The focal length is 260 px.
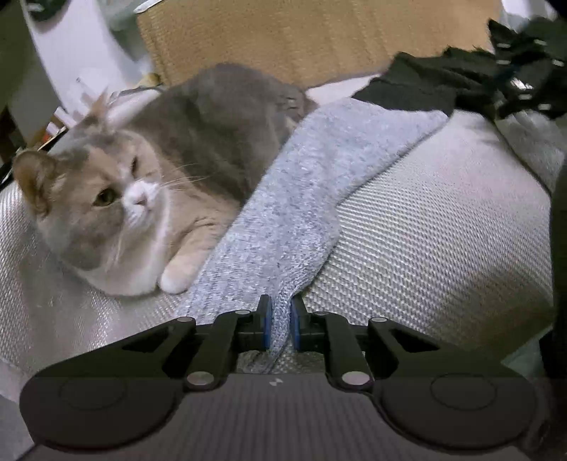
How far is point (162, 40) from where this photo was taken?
1.407 feet

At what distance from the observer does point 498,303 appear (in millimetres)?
117

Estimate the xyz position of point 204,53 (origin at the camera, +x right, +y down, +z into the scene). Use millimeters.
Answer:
(-182, -406, 472)

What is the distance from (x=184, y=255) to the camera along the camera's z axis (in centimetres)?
21.8

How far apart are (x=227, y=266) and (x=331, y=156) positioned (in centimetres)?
14.0

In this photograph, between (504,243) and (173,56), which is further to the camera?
(173,56)

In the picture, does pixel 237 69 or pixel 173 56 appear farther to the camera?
pixel 173 56

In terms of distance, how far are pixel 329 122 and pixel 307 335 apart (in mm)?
235

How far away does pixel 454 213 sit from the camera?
169mm

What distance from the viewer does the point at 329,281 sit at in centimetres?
16.8

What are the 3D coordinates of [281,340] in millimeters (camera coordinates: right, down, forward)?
(-2, 61, 142)

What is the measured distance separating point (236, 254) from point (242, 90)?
172 millimetres

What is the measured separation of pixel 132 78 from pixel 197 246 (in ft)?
2.04

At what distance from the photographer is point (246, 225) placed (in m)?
0.18

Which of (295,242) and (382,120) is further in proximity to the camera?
(382,120)

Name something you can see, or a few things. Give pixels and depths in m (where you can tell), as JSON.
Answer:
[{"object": "sweater", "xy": [443, 85]}, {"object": "grey sleeve", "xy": [302, 199], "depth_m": 0.194}, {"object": "woven light cushion", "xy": [443, 227], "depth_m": 0.164}]

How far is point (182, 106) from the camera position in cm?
23.2

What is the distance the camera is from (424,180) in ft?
0.67
